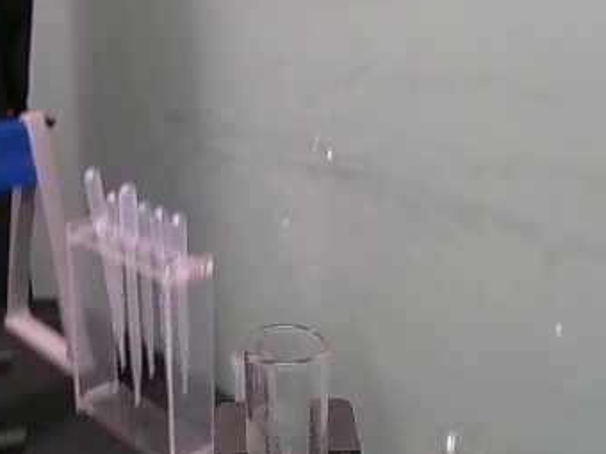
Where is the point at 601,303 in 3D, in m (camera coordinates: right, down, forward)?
(0.292, 0.074, 0.725)

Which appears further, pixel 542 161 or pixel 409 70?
pixel 409 70

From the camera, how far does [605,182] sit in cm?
69.5

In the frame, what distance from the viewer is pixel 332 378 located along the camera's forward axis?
1.04 metres

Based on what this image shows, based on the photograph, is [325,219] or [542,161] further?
[325,219]

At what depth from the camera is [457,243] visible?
83.3 centimetres

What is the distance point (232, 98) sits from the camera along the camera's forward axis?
1081mm

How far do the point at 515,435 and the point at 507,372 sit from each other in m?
0.07

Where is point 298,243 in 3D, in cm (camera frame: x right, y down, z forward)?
(-0.8, 2.2, 103.5)

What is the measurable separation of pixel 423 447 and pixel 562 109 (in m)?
0.47

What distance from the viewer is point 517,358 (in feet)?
2.65

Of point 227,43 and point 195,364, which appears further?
point 227,43

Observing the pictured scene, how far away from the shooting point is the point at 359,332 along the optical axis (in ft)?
3.22

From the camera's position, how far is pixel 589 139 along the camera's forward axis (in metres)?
0.70

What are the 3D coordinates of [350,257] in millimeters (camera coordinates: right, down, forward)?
(62, 40, 964)

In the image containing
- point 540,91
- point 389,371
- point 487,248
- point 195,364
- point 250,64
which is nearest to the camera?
point 195,364

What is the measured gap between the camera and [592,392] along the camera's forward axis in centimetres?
75.3

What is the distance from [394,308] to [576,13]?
0.42m

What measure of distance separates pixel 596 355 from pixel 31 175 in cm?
61.3

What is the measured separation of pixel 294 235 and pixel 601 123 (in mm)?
474

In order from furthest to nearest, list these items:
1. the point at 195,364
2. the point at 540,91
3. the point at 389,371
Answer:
the point at 389,371 → the point at 540,91 → the point at 195,364

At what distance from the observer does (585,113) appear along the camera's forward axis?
694 mm

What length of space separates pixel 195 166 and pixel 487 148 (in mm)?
563
